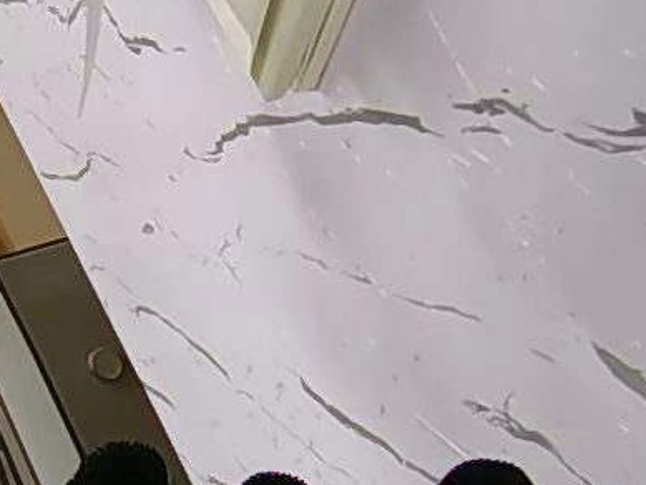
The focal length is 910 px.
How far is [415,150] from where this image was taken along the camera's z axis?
0.649 feet

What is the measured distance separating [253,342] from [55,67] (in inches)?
7.08

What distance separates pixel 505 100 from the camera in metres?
0.171

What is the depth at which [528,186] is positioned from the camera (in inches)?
6.77

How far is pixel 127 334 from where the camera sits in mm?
452

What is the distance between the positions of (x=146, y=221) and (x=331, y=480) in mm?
140

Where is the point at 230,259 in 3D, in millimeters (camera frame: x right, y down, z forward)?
(-31, 6, 302)

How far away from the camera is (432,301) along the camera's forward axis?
0.683ft

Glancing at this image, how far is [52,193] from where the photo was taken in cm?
48.9

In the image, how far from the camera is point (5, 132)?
0.737 metres

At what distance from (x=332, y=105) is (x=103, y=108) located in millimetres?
174

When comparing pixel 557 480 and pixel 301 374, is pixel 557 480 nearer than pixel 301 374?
Yes

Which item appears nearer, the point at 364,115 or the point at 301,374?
the point at 364,115

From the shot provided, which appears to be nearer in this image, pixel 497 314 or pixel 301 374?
pixel 497 314

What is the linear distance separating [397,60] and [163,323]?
22.6 centimetres

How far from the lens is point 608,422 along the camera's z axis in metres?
0.170

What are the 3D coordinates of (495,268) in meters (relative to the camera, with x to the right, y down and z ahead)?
(0.033, 0.006, 0.186)

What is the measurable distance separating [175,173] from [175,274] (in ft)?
0.164

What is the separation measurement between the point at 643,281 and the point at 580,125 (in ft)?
0.089

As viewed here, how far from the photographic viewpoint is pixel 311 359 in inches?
10.66

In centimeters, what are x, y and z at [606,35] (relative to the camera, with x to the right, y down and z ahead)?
(4.1, -3.0, 14.9)
